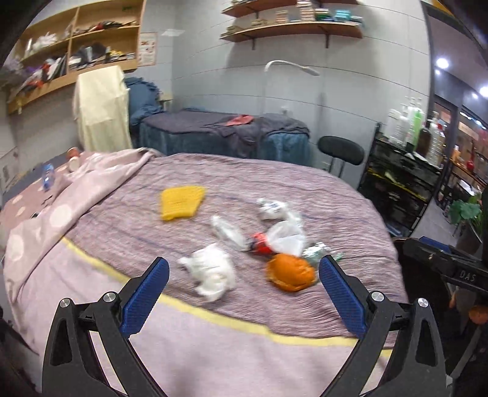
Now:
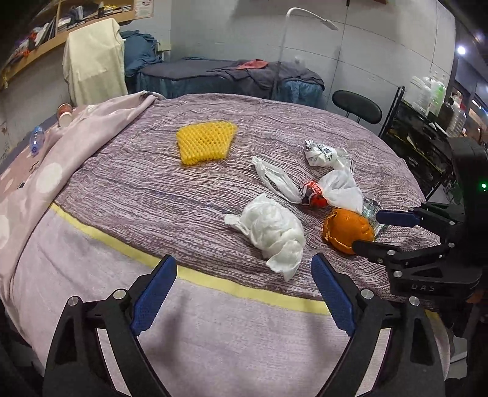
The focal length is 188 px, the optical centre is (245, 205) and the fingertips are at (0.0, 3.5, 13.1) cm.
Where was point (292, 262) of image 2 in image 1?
[215, 289]
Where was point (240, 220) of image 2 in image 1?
[188, 261]
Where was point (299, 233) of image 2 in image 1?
[224, 270]
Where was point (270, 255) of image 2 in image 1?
[202, 285]
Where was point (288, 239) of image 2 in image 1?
[212, 274]
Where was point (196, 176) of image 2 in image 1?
[171, 229]
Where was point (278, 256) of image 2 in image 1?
[203, 285]
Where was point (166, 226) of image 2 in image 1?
[143, 262]
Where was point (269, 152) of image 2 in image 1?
[228, 210]
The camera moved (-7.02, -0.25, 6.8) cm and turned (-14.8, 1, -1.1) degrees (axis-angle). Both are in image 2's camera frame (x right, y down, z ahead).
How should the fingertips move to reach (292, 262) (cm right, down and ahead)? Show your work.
Match in image 1: (215, 289)
Lens distortion: too large to triangulate
Depth by eye ≈ 12.8 cm
Right of the camera ≈ 3.4 cm
Down from the camera ≈ 4.1 cm
From the fingertips = (right, down, depth) − fingertips = (3.4, 4.1, 12.8) − (0.0, 3.5, 13.1) = (3.4, 0.6, -0.3) cm
Would closing now pinch that exact spot? maybe
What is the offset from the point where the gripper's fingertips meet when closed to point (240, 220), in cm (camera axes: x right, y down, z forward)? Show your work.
Match in image 1: (188, 261)
Lens distortion: too large to triangulate
Depth by eye ≈ 16.4 cm
Right of the camera = (x − centre x) × depth ÷ focal length = (240 − 245) × 16.4 ÷ 188 = -0.4 cm
Down from the camera = (y − centre y) × depth ÷ focal length = (220 − 205) × 16.4 ÷ 188 = 1.3 cm
From the fingertips = (right, down, depth) − fingertips = (-0.4, 1.3, 16.4) − (0.0, 3.5, 13.1) = (-0.4, -2.2, 3.3) cm
Would closing now pinch that exact spot? no
